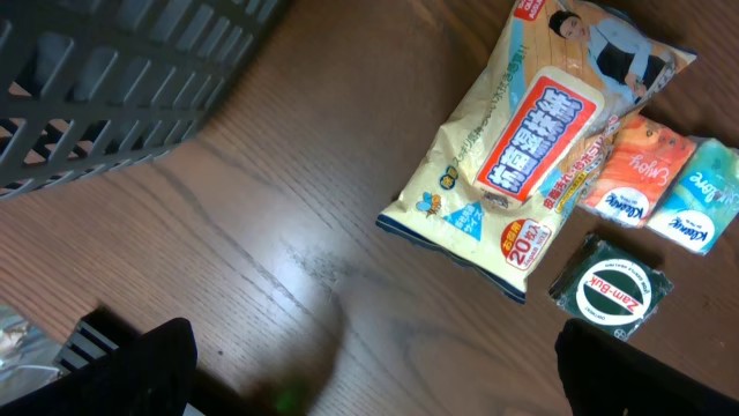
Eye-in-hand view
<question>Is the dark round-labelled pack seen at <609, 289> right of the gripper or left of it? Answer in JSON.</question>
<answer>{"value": "right"}</answer>
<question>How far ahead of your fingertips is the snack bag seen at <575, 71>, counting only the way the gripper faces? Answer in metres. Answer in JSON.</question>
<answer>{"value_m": 0.18}</answer>
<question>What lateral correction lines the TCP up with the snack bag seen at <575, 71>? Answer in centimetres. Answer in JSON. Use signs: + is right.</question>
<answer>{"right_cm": 13}</answer>
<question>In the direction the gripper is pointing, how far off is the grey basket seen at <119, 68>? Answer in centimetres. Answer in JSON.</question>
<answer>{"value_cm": 11}</answer>
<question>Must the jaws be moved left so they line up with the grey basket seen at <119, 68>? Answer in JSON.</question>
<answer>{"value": true}</answer>
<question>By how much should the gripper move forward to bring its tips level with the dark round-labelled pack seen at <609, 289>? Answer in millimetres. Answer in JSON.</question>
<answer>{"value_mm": 161}</answer>
